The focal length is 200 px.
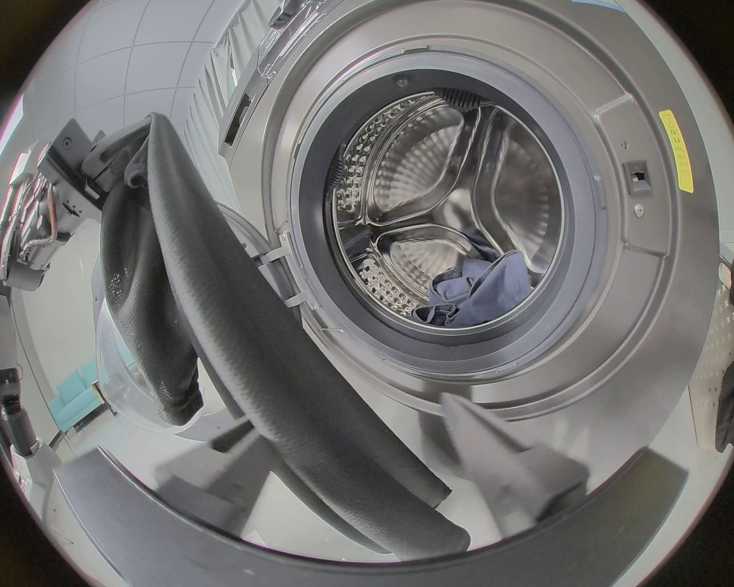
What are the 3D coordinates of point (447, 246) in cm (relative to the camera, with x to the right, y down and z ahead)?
(18.5, -10.9, 43.7)

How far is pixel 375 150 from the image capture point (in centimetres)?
41.4

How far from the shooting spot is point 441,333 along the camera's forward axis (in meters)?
0.272

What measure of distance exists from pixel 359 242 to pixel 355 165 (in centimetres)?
18.8

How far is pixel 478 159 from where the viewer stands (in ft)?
1.005

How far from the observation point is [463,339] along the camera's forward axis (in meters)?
0.245

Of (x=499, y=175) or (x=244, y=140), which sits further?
(x=499, y=175)

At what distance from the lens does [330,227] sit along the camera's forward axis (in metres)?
0.305

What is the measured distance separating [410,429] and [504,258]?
31.1cm

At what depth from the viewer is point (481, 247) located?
378 mm

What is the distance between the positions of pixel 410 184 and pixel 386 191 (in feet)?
0.239

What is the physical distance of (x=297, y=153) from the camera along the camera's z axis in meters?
0.196

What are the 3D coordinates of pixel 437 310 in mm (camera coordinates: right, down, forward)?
(117, 28, 324)

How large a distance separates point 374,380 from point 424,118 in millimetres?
535

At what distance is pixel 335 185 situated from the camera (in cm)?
25.9

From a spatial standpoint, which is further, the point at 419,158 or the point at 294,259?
the point at 419,158

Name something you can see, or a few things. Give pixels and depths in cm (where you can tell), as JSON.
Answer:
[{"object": "dark grey knit garment", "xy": [251, 322]}, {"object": "blue garment", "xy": [482, 291], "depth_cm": 25.9}]

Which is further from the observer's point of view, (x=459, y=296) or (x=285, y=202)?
(x=459, y=296)
